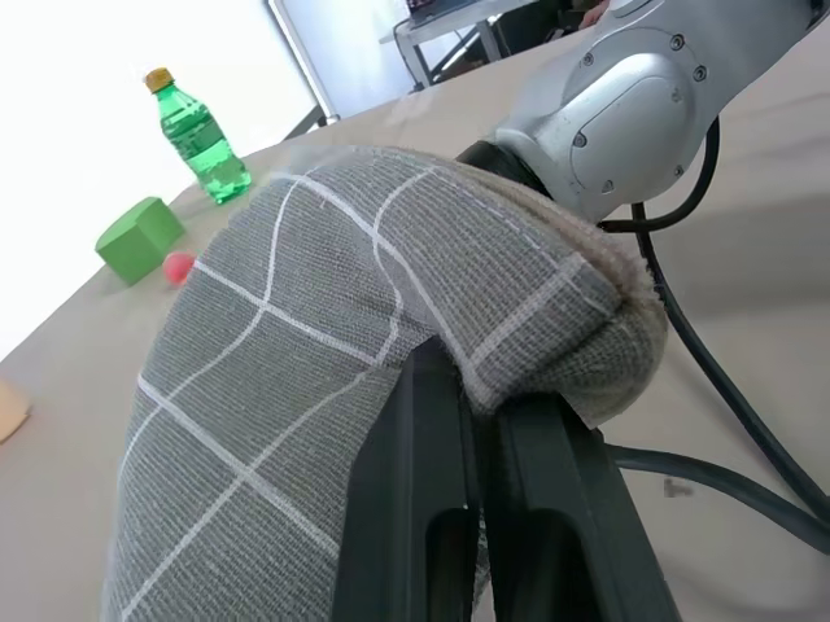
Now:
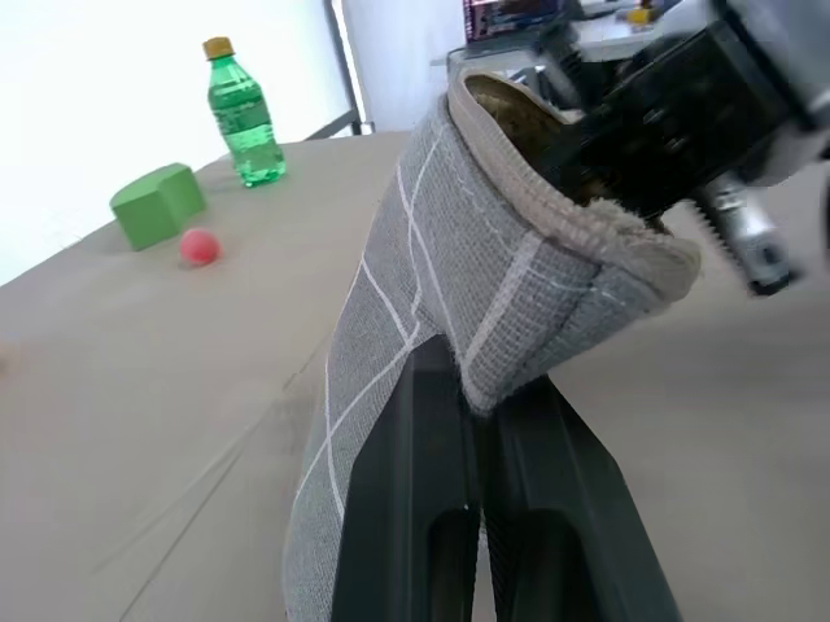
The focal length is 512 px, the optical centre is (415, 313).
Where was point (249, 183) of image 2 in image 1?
[220, 200]
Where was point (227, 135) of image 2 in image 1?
[188, 159]
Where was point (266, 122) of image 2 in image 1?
[221, 138]
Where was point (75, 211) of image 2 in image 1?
[71, 265]
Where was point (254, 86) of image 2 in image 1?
[201, 107]
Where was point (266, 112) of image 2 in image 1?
[218, 129]
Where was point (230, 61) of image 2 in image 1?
[173, 89]
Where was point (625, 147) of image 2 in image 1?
moved
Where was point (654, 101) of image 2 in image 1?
moved
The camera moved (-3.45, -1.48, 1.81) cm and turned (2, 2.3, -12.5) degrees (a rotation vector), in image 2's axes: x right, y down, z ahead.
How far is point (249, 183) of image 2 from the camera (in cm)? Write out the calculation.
Same point in image 1: (220, 200)
Lens distortion: small
Without the rotation = (220, 200) rotated by (-2, -2.3, 12.5) degrees = (226, 175)
Parallax in x = 226 - 249 = -23 px
Pixels from centre = 226 - 415 = -189 px
Depth = (focal length * move right - pixels from centre * move ahead) / parallax = (512 * (-3.45) - (-189) * 1.81) / (-23) = (-1766.4 - (-342.09)) / (-23) = -1424.31 / (-23) = 61.9 cm
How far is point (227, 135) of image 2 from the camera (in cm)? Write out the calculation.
Same point in image 1: (188, 159)
Lens distortion: small
Without the rotation = (188, 159) rotated by (-2, -2.3, 12.5) degrees = (203, 128)
Parallax in x = 203 - 227 = -24 px
Pixels from centre = 203 - 415 = -212 px
Depth = (focal length * move right - pixels from centre * move ahead) / parallax = (512 * (-3.45) - (-212) * 1.81) / (-24) = (-1766.4 - (-383.72)) / (-24) = -1382.68 / (-24) = 57.6 cm
